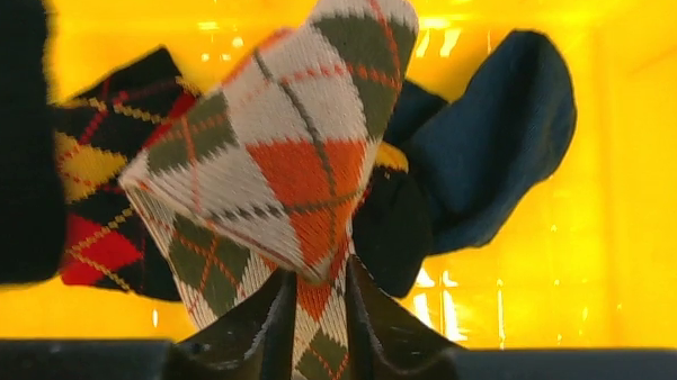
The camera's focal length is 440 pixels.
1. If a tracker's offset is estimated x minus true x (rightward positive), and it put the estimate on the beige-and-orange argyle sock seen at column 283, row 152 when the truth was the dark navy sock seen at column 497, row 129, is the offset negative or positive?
negative
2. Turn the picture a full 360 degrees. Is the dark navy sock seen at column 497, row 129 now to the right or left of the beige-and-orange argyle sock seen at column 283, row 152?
right
